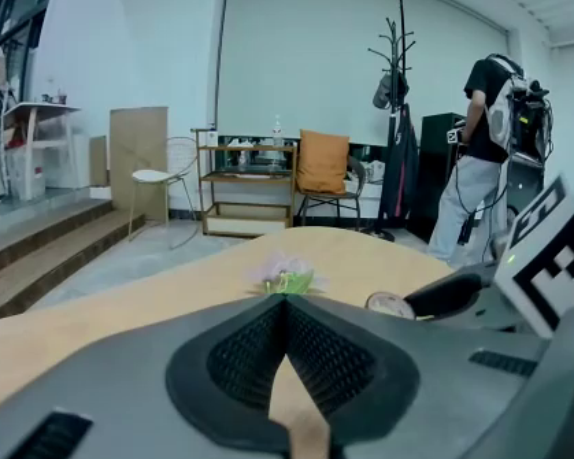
**Question:** How far does the camera sit from pixel 347,43?
**Answer:** approximately 1.4 metres

**Question:** Give me the range from the camera to pixel 243,125.
**Answer:** approximately 1.7 metres

**Question:** What depth would a depth sensor at the camera report for pixel 288,96?
**Answer:** approximately 1.6 metres

**Question:** Check if pixel 329,195 is closer to camera than pixel 186,222.
**Answer:** yep

**Question:** Distance between pixel 288,96 and pixel 243,125 please
**Answer:** approximately 0.5 metres

**Question:** Estimate the distance between the camera and pixel 184,104.
**Answer:** approximately 1.4 metres

**Question:** How far off is pixel 207,17 from whoever took this picture?
**Answer:** approximately 1.1 metres

**Question:** Tell me the distance between pixel 329,195 and pixel 184,104.
**Answer:** approximately 1.4 metres

